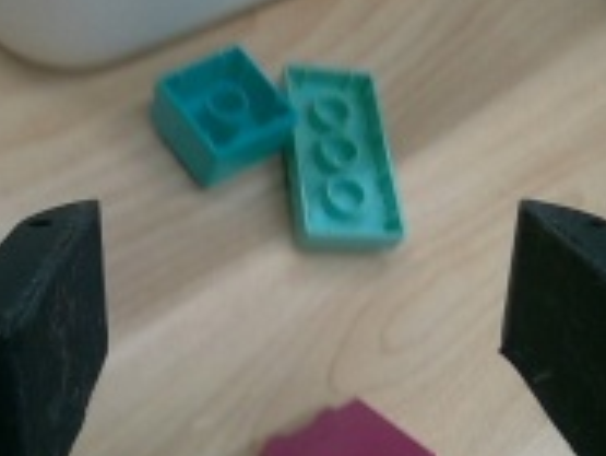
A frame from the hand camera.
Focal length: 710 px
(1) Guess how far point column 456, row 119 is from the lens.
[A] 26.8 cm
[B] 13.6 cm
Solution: [A] 26.8 cm
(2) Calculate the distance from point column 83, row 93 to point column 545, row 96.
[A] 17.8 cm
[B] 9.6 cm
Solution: [A] 17.8 cm
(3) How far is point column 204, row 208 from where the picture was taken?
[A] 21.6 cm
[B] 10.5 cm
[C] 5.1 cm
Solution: [A] 21.6 cm
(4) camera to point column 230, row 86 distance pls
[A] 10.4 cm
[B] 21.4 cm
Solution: [B] 21.4 cm
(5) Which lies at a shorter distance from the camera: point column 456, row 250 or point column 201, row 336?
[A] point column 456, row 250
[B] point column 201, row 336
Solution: [B] point column 201, row 336
